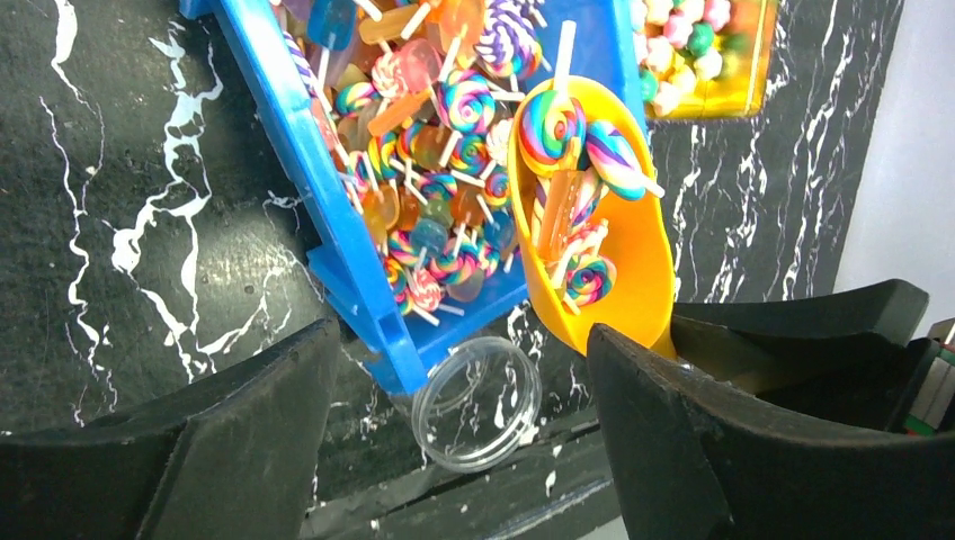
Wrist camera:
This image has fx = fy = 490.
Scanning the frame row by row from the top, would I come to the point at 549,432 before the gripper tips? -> No
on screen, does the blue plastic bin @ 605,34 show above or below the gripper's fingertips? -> Above
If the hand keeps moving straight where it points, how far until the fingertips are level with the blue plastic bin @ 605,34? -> Approx. 131 millimeters
